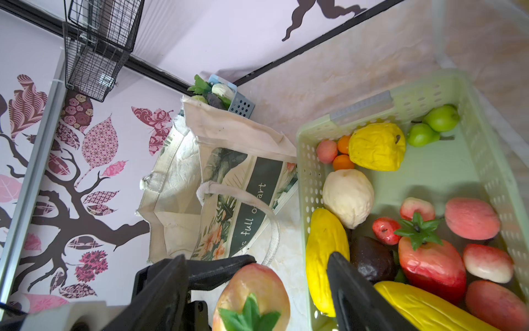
Of the apple at x=255, y=289 and the green basket at x=312, y=171, which would the gripper's fingertips have to travel farther to reach? Answer: The green basket.
From the apple at x=255, y=289 to the cream grocery bag at x=229, y=177: what is the 3D move in camera-relative left/right, up/down and forward/back? Answer in cm. Answer: 4.4 cm left, then 5.2 cm up, then 17.7 cm forward.
